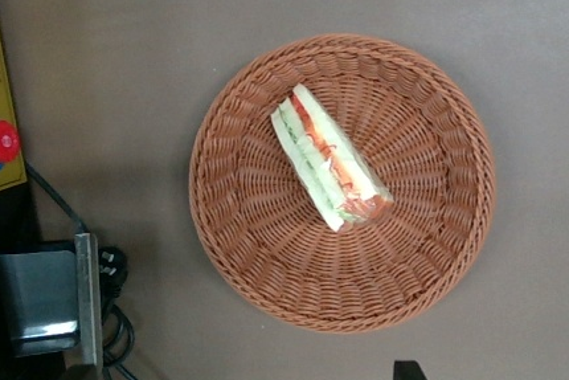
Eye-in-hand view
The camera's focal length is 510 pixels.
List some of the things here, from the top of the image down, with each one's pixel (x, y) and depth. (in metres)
brown wicker basket: [421, 135], 0.517 m
wrapped sandwich: [342, 187], 0.422 m

